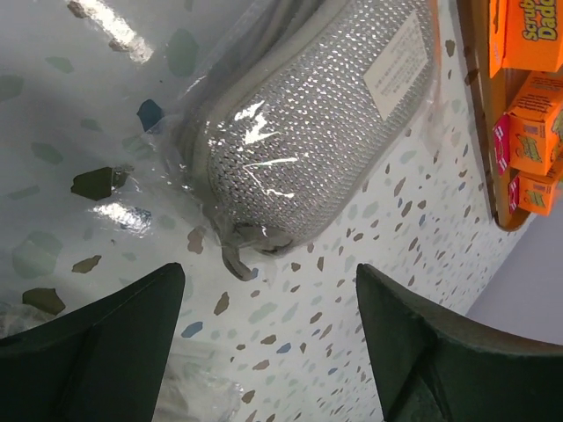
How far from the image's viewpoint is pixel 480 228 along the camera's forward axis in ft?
1.817

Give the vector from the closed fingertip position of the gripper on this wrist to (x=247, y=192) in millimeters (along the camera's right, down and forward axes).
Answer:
(-8, -33, -9)

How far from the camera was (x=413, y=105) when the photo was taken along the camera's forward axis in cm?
18.1

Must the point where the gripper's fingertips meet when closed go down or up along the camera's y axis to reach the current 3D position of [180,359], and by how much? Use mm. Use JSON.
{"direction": "down", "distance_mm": 78}

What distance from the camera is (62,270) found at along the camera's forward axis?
16.0 centimetres

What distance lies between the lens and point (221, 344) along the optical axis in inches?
10.27

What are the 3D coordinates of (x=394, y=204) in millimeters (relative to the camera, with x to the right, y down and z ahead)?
(105, -9, 334)

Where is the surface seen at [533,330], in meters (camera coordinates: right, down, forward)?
(0.532, 0.251, 0.732)

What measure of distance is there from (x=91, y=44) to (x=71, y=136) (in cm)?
3.7

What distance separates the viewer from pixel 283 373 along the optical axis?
34.6 cm

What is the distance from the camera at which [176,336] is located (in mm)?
226

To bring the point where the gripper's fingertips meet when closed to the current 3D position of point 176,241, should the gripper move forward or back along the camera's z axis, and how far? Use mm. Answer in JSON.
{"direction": "forward", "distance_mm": 45}

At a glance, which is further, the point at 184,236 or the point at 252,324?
the point at 252,324

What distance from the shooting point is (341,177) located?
16.8 centimetres

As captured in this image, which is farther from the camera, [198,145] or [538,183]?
[538,183]

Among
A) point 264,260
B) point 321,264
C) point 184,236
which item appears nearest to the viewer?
point 184,236

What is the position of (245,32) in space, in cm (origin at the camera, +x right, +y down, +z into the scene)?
(-2.0, -8.8, 16.5)

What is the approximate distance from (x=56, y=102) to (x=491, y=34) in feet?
0.951

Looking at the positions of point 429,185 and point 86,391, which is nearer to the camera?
point 86,391

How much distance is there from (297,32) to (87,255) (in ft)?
0.456

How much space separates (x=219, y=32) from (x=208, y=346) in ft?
0.679

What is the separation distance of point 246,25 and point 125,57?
0.059 m

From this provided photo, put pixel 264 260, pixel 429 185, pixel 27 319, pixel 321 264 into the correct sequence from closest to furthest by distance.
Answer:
pixel 27 319 → pixel 264 260 → pixel 321 264 → pixel 429 185

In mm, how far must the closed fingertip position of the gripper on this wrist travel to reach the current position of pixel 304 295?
167

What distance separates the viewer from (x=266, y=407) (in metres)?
0.357

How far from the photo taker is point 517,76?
33.5cm

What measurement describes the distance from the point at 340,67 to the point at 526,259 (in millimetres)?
862
